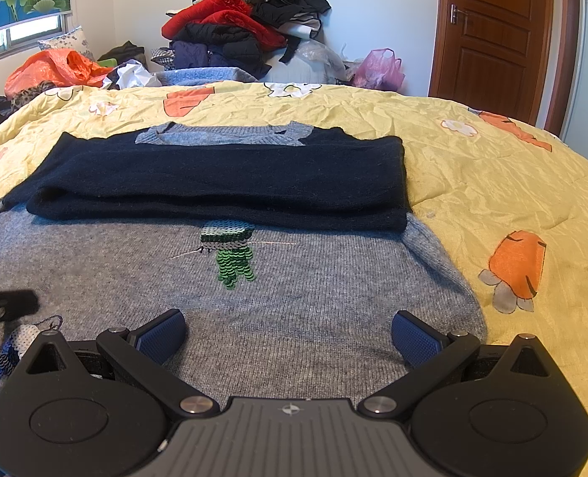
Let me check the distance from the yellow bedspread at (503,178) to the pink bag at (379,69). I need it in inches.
66.8 inches.
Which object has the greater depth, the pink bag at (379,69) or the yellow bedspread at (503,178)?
The pink bag.
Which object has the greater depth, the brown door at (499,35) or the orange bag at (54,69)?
The brown door.
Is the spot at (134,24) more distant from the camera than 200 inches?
Nope.
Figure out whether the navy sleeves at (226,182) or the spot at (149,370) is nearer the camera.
The spot at (149,370).
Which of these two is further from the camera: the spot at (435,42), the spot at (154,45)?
The spot at (154,45).
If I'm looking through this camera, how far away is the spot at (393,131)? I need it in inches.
14.5 inches.
